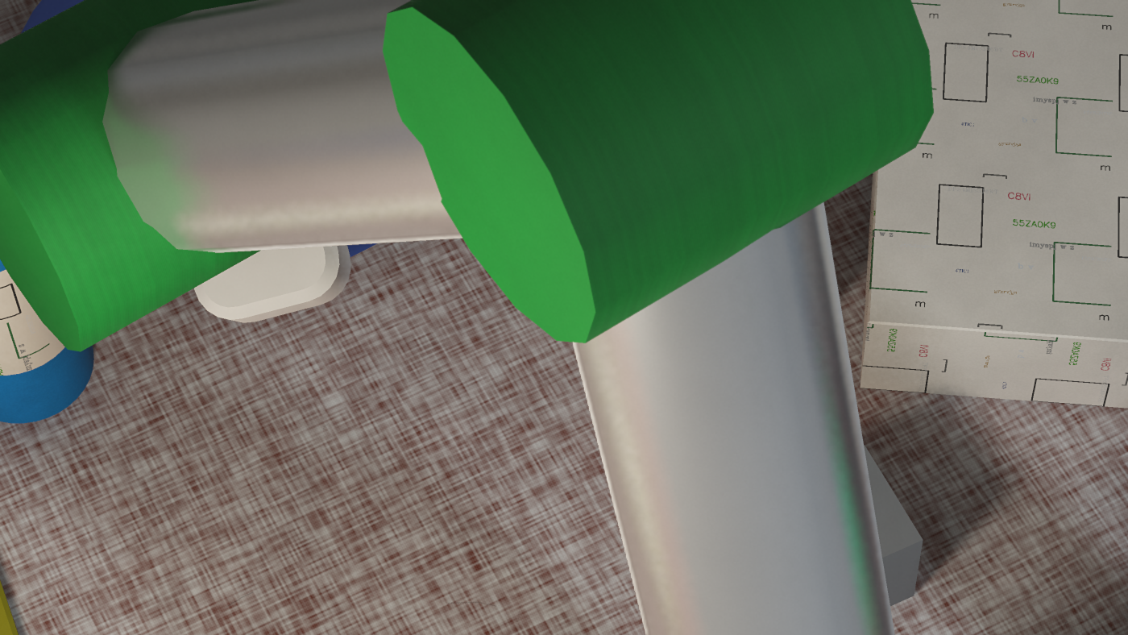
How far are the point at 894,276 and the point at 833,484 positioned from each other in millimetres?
406

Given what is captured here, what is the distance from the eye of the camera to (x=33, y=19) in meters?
1.426

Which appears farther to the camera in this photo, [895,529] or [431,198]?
[895,529]

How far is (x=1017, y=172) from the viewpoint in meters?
1.324

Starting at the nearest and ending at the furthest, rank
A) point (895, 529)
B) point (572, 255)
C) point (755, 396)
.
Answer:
point (572, 255), point (755, 396), point (895, 529)

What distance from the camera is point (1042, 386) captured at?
4.308 ft

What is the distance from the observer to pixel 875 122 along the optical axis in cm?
80.7

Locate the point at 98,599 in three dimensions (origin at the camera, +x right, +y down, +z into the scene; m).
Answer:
(-0.193, 0.117, 1.284)

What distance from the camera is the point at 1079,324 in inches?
50.47

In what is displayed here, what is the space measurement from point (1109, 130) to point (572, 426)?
26.5cm

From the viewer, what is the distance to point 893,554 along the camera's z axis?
4.049 ft

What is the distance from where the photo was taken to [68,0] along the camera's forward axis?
1434 mm

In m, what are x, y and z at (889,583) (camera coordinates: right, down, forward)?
(0.132, 0.108, 1.255)

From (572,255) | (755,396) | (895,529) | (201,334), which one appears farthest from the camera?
(201,334)

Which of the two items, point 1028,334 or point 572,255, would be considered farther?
point 1028,334

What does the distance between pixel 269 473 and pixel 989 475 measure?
1.001 ft

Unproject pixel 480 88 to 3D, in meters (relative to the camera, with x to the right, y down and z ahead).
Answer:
(-0.021, -0.057, 0.776)

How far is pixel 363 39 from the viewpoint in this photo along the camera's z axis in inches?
34.15

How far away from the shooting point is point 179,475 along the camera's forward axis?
1.315 m

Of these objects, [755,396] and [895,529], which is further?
[895,529]

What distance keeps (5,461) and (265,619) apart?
0.138 m

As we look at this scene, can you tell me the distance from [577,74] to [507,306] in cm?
59.2

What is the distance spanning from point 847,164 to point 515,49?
0.099m
